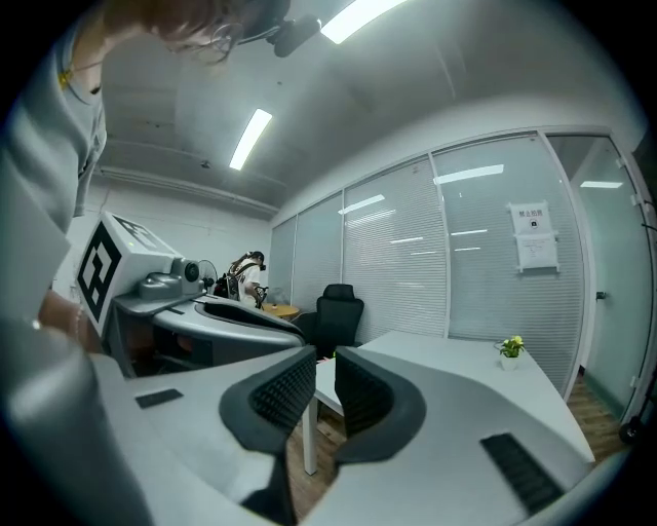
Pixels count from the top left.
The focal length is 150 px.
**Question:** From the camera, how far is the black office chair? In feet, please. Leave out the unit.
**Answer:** 4.9

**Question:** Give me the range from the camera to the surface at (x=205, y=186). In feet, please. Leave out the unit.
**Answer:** 6.7

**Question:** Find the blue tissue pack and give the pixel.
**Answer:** can't see any blue tissue pack

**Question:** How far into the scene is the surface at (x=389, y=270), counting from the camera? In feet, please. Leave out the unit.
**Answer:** 4.4

